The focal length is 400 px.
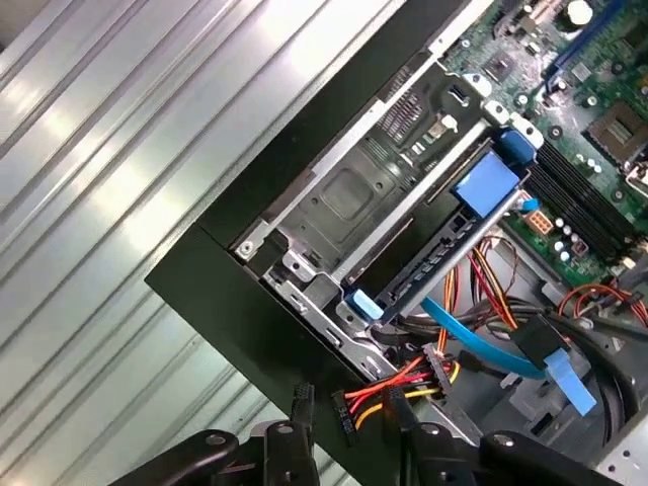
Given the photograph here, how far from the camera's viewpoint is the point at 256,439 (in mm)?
109

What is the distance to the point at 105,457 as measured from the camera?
362mm

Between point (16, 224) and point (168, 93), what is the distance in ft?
0.593

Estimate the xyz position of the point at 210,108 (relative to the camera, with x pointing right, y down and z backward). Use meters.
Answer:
(-0.098, -0.125, -0.351)

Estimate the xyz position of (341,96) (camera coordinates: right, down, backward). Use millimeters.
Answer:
(9, -68, -176)

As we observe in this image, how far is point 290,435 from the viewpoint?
106mm

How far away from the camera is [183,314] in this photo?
178 mm

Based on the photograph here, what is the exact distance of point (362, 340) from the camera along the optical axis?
0.193m

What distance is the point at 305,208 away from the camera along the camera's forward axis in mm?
346

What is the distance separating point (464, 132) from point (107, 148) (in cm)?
30.2

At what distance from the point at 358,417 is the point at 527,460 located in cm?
8.6

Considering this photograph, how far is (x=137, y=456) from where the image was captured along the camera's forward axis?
36.2 cm

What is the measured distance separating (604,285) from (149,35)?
0.445 metres

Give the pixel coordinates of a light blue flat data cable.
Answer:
[476,339]

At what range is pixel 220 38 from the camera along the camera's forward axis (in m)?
0.349

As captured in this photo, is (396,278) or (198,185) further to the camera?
(198,185)

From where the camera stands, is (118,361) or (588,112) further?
(118,361)

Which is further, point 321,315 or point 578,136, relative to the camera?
point 578,136
